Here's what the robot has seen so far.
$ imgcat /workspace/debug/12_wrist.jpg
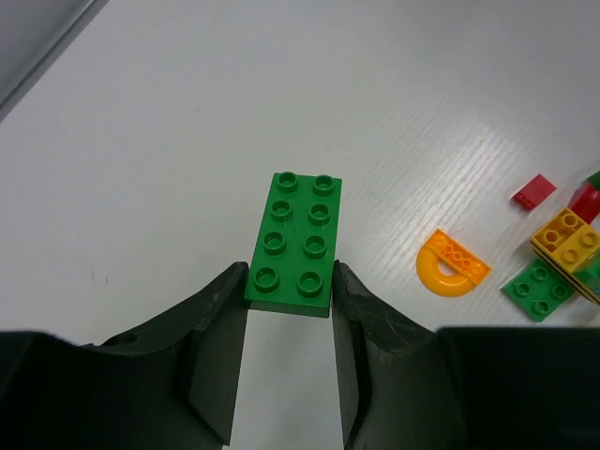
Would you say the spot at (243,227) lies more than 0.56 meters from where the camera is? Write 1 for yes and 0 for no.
0
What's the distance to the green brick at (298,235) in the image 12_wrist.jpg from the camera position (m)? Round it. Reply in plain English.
The camera is 0.15 meters from the green brick at (298,235) in the image 12_wrist.jpg.
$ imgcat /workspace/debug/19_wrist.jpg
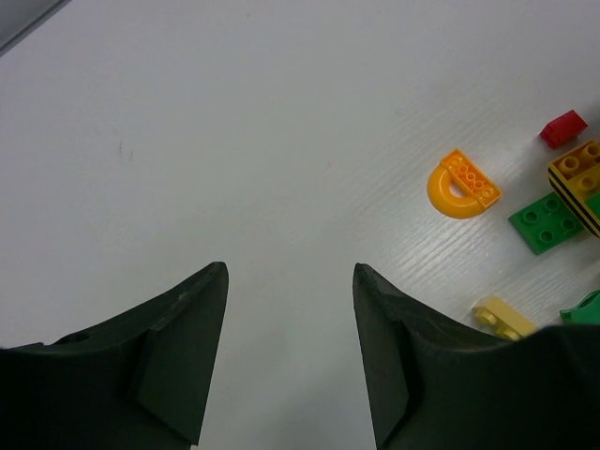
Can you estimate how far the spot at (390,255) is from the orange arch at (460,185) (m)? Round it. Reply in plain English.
Looks like 0.07 meters.
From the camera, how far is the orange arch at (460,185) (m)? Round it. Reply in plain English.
0.27 meters, roughly.
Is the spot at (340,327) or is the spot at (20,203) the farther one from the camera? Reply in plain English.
I'd go with the spot at (20,203).
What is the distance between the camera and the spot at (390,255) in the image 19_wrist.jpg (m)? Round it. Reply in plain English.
It's about 0.27 meters away.
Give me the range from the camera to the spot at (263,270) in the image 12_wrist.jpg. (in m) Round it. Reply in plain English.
Roughly 0.13 meters.
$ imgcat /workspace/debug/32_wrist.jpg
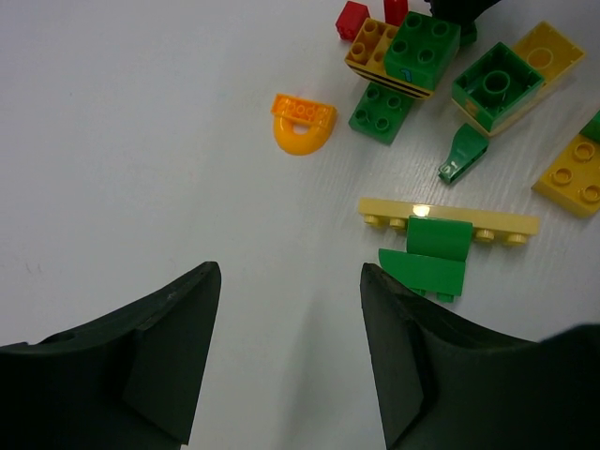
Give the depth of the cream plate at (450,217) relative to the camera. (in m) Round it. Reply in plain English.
About 0.20 meters.
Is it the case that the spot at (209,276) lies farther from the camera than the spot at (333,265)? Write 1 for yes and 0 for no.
0
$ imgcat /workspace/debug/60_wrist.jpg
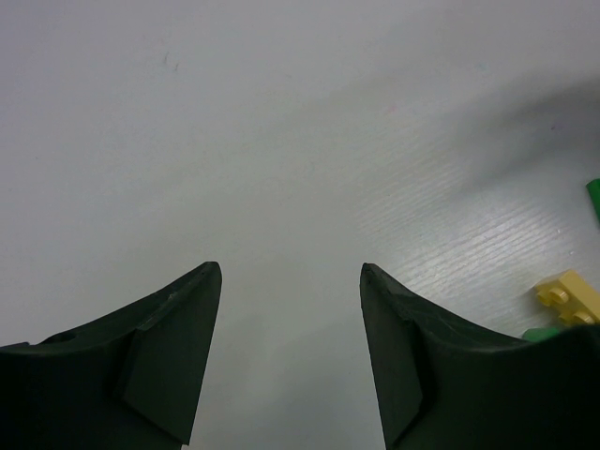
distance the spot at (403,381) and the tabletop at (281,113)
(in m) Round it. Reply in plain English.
roughly 0.24 meters
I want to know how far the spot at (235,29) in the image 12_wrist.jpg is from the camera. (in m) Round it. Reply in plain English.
Close to 0.36 meters.
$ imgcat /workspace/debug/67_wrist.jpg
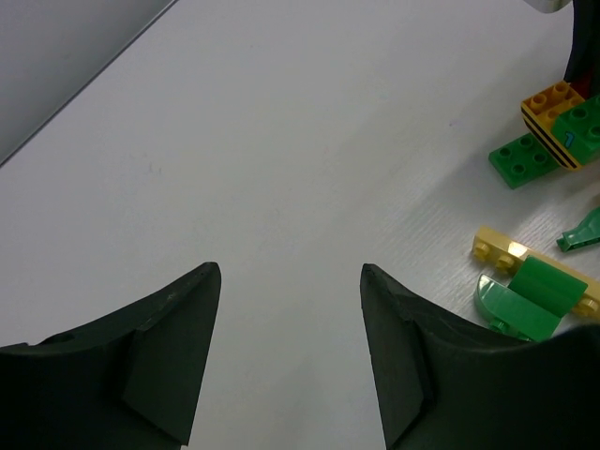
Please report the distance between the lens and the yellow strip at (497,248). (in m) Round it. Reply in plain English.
0.23 meters.
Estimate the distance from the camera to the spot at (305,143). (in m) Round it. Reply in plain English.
0.35 meters or so.
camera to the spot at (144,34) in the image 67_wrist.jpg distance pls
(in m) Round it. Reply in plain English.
It's 0.51 meters away.
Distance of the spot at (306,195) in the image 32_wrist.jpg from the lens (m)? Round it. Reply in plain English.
Roughly 0.27 meters.
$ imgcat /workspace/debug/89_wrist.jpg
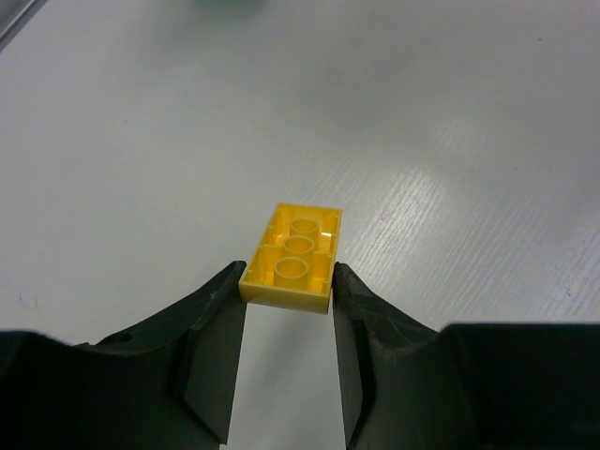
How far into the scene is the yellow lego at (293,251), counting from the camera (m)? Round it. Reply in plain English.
The camera is 0.14 meters from the yellow lego at (293,251).
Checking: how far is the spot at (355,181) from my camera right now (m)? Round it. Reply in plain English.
About 0.29 meters.
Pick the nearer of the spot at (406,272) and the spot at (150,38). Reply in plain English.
The spot at (406,272) is closest.
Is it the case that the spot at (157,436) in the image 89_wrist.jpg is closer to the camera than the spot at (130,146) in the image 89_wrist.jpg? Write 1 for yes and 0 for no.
1
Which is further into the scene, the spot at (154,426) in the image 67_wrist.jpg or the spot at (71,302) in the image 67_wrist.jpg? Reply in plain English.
The spot at (71,302) in the image 67_wrist.jpg.
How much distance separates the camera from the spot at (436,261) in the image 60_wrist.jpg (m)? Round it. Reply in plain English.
That's 0.23 meters.
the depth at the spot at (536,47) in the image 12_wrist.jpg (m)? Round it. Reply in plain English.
0.29 meters or so.
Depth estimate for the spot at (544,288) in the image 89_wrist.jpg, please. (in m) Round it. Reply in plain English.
Depth: 0.25 meters.
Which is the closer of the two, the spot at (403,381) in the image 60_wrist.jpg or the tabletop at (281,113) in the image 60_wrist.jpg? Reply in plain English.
The spot at (403,381) in the image 60_wrist.jpg is closer.
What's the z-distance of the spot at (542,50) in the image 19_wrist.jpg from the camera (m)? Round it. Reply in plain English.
I'd say 0.28 meters.
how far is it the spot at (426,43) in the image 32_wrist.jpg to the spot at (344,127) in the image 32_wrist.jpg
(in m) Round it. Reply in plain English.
Looks like 0.08 meters.
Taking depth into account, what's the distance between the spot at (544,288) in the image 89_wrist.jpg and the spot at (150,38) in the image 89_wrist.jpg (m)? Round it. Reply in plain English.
I get 0.41 meters.
